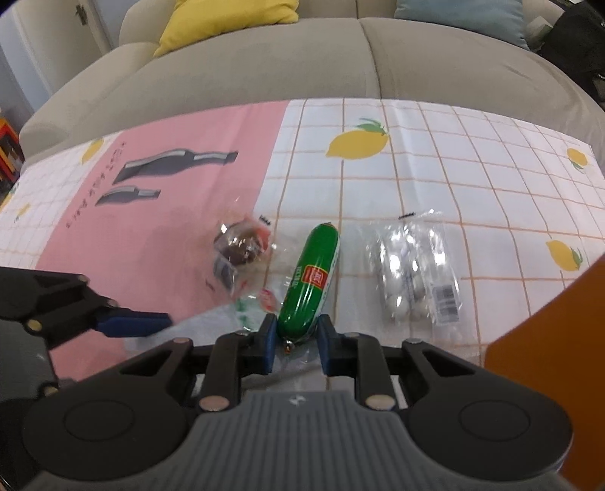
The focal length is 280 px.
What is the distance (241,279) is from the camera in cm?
19.9

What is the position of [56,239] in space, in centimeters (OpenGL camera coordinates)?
(-31.1, 2.0, -26.2)

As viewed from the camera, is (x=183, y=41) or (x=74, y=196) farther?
(x=183, y=41)

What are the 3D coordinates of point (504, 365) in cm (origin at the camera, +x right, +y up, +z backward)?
(11.3, -6.1, -11.7)

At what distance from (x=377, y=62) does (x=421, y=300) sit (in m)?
0.46

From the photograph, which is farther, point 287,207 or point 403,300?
point 287,207

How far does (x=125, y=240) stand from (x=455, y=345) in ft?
0.95

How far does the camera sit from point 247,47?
483 millimetres

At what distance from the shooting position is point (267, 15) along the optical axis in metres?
0.55

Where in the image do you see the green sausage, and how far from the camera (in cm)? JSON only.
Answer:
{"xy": [311, 282], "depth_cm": 15.0}

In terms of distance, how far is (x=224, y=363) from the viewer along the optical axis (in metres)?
0.07

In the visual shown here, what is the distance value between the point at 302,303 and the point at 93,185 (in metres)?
0.35

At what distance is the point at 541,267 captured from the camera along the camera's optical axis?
0.549 feet

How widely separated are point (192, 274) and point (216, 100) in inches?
12.12

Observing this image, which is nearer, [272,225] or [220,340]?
[220,340]

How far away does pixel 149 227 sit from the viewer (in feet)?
0.79

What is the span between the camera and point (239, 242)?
187 millimetres

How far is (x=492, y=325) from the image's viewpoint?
154 mm
